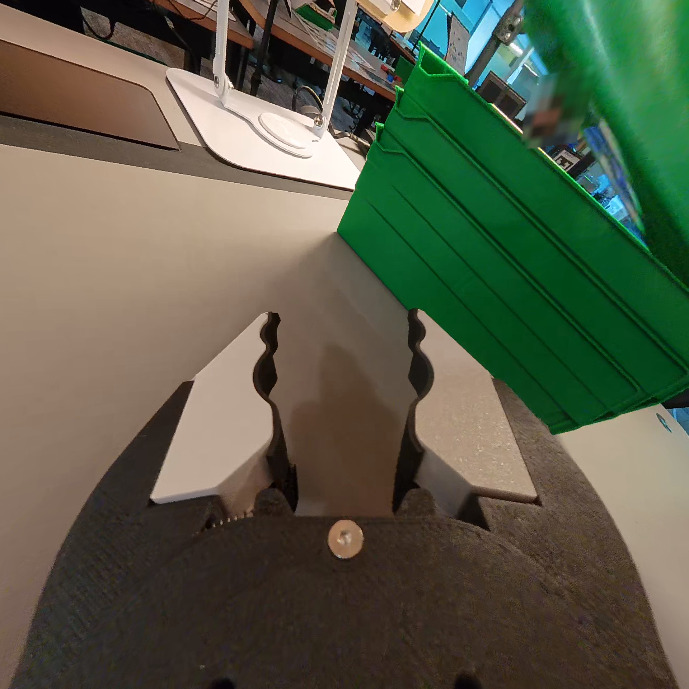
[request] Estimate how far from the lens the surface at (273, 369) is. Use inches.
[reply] The depth is 4.5 in.
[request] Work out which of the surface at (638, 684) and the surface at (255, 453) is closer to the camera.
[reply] Pretty sure it's the surface at (638, 684).
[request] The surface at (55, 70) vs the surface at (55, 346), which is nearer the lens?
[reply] The surface at (55, 346) sits closer.
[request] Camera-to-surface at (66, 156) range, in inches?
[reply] Estimated at 7.6 in.
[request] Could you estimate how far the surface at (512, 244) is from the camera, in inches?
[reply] Its depth is about 8.1 in.
